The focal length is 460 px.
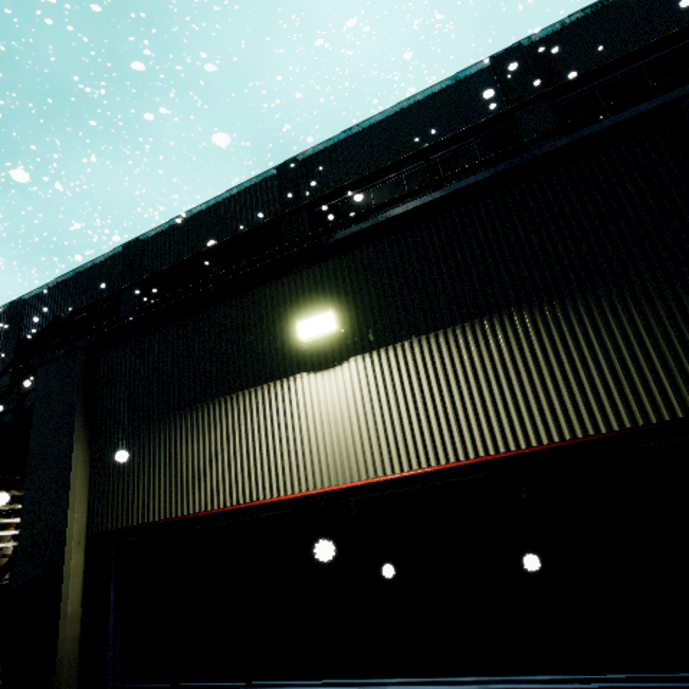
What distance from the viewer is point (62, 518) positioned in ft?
17.9

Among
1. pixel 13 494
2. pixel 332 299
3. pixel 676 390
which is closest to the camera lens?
pixel 676 390

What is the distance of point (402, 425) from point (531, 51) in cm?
1475

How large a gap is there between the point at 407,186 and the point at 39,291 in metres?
18.6

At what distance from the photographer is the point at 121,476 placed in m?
5.54

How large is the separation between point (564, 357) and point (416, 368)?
124 cm

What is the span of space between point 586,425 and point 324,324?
2.47 metres

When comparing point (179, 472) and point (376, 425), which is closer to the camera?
point (376, 425)

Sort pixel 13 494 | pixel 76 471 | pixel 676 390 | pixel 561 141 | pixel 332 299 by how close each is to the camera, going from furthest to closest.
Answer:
pixel 13 494
pixel 76 471
pixel 332 299
pixel 561 141
pixel 676 390

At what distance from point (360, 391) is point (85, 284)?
66.8 ft

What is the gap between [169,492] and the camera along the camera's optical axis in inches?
203

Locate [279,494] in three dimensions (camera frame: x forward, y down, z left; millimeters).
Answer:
(4574, 1479, 643)

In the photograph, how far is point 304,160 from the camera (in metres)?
16.9

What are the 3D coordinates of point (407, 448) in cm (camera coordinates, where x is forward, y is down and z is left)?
(416, 92, -56)

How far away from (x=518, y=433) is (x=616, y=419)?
2.30 ft

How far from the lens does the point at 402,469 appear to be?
413cm

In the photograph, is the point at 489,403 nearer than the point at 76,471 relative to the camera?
Yes

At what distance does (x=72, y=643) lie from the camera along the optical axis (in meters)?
5.04

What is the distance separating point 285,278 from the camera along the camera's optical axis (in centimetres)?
532

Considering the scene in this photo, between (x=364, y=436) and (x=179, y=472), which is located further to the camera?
(x=179, y=472)

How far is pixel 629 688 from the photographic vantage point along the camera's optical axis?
10.2ft

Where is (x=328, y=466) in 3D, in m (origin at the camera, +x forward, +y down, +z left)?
(4.43, 1.17, 0.15)

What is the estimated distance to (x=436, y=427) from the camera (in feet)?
13.5
